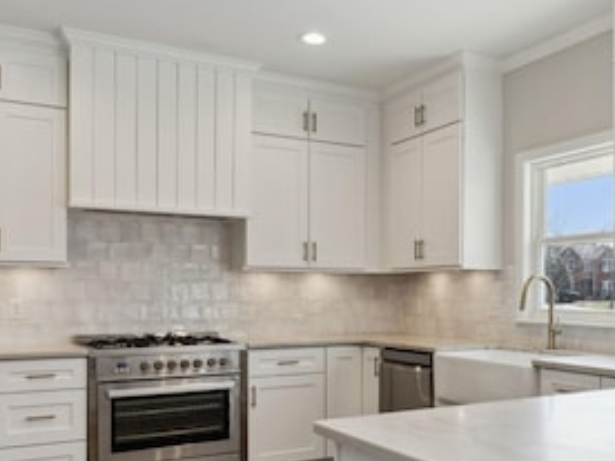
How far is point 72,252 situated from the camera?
190 inches

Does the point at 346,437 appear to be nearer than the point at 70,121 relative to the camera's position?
Yes

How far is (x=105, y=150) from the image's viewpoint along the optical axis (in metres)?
4.55

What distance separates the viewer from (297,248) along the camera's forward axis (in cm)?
514

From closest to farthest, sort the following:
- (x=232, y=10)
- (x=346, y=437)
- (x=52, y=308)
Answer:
(x=346, y=437), (x=232, y=10), (x=52, y=308)

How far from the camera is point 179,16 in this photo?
415cm

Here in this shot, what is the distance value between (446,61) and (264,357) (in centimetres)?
219

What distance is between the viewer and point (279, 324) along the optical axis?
5357 mm

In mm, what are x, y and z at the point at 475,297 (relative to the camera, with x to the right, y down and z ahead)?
(1123, 444, 4740)

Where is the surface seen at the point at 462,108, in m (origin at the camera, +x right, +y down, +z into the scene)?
(0.97, -0.76, 4.53)

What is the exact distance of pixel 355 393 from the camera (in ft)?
15.9

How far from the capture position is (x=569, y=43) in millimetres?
4038

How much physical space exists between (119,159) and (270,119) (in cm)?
108

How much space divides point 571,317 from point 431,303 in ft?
4.67

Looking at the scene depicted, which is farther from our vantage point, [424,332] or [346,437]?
[424,332]

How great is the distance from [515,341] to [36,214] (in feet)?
9.46

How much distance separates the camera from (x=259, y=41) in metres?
4.49

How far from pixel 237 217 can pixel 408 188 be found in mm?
1170

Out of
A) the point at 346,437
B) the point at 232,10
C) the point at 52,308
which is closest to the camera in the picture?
the point at 346,437

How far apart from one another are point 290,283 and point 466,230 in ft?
4.94

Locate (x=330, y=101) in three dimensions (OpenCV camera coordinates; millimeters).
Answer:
(191, -911, 5350)

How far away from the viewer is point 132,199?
15.1 ft
